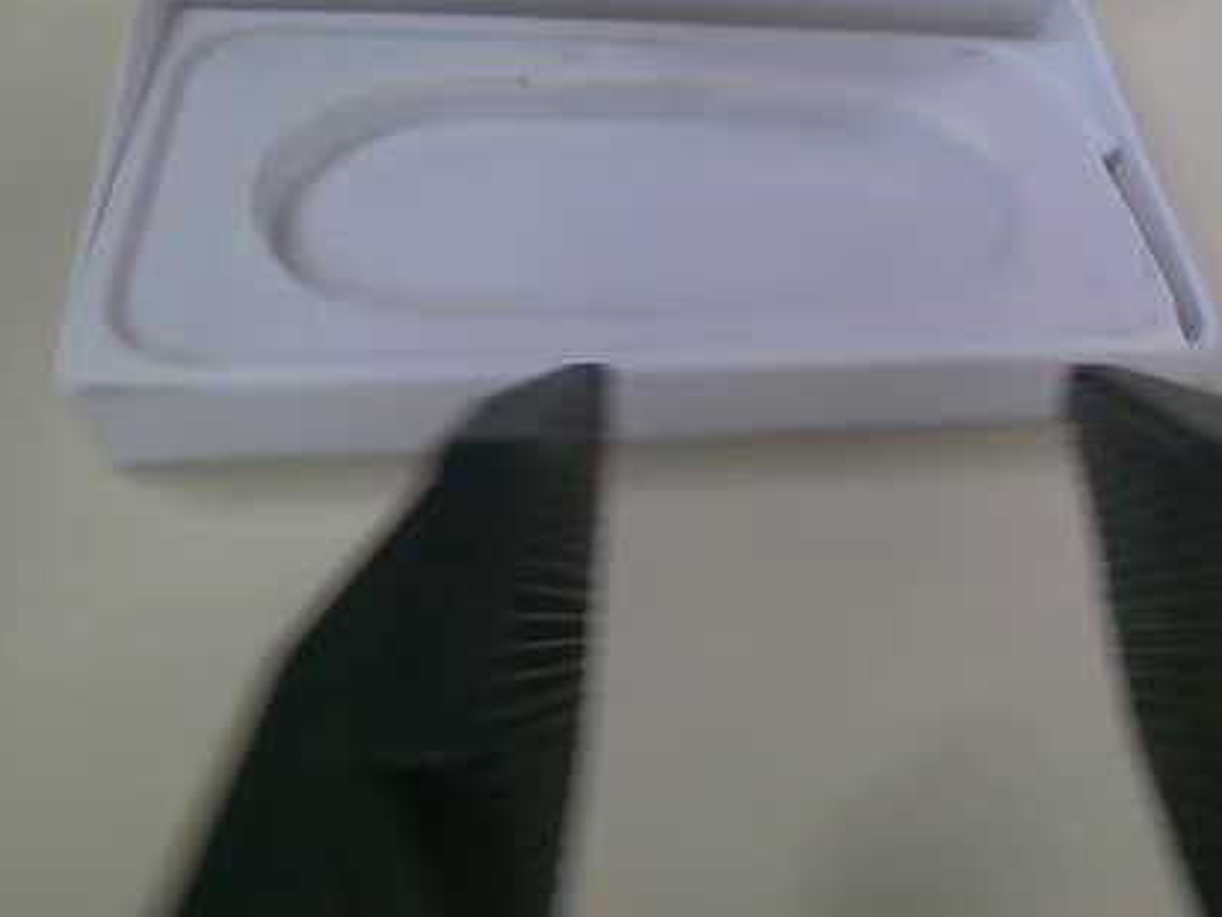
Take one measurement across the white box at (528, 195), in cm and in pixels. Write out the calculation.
Actual span: about 18.8 cm
Edges: (86, 214), (1153, 169)
Apparent span = sqrt((1153 - 86)^2 + (214 - 169)^2) = 1068 px
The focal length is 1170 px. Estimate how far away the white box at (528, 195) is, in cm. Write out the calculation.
Distance from the camera = focal length * actual span / apparent span = 1170 * 18.8 / 1068 = 20.6 cm
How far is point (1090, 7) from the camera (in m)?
0.265
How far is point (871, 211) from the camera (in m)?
0.220
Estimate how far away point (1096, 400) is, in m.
0.096
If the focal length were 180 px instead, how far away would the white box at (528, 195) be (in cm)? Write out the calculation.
Distance from the camera = focal length * actual span / apparent span = 180 * 18.8 / 1068 = 3.2 cm
